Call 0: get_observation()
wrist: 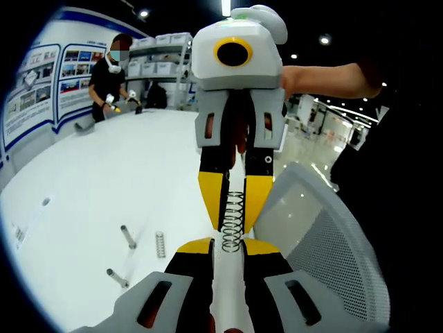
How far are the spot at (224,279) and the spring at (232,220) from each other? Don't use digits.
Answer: seven inches
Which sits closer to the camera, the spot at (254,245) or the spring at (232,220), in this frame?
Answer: the spot at (254,245)
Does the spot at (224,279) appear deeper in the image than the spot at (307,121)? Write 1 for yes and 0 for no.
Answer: 0
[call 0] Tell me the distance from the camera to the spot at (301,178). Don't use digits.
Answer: eleven inches
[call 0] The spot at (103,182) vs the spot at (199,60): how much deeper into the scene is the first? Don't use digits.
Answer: nine inches
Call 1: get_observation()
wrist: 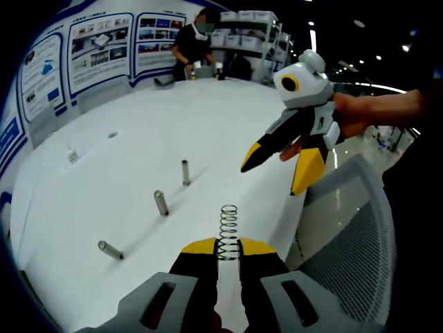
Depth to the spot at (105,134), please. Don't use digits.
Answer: sixteen inches
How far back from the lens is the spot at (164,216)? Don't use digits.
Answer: nine inches
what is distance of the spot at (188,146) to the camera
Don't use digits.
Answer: fifteen inches
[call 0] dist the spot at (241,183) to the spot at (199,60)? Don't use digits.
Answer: sixteen inches
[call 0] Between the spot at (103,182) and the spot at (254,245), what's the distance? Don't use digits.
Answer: eighteen inches
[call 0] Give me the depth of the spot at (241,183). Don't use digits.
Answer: eighteen inches
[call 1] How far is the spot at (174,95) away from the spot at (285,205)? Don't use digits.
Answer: thirty-two inches
